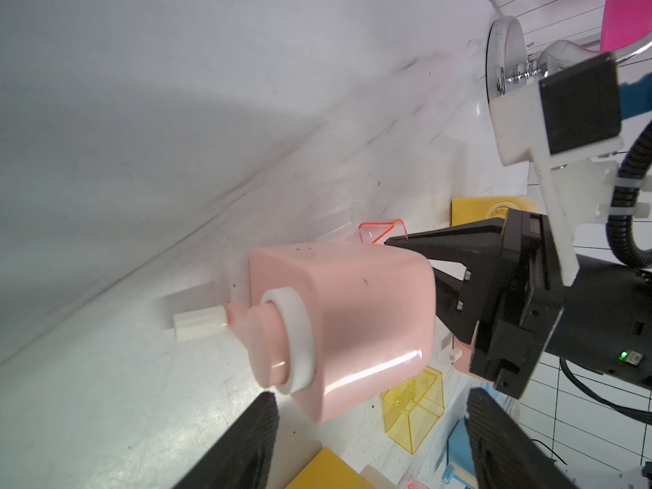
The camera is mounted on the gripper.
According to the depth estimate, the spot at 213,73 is 13.1 cm from the camera.
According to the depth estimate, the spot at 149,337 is 12.5 cm from the camera.
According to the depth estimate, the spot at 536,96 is 11.0 cm from the camera.
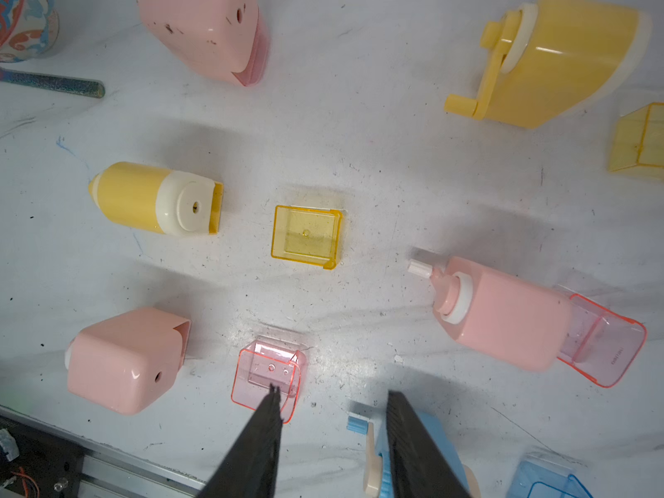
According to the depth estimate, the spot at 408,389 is 26.9 cm from the camera.
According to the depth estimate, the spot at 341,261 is 26.9 cm from the camera.
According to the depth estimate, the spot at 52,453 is 31.2 cm from the camera.
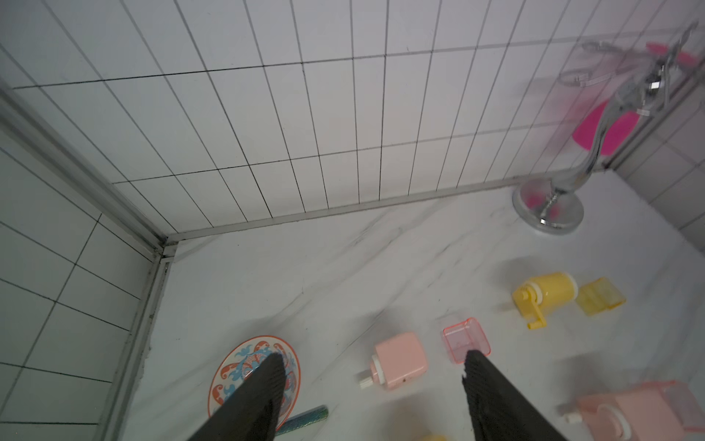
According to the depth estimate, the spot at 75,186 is 41.4 cm from the camera.
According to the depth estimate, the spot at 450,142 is 51.8 cm from the camera.
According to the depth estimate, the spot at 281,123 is 42.2 cm from the camera.
